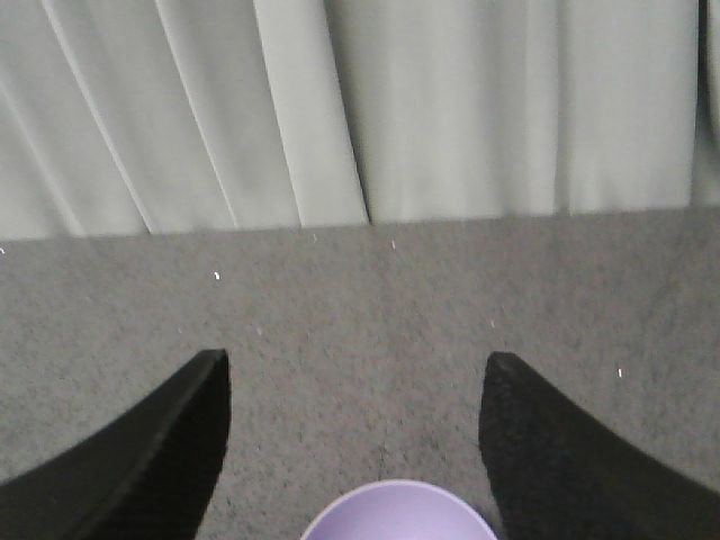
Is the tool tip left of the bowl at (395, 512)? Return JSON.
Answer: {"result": true}
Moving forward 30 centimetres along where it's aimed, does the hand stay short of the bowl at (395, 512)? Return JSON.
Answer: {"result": false}
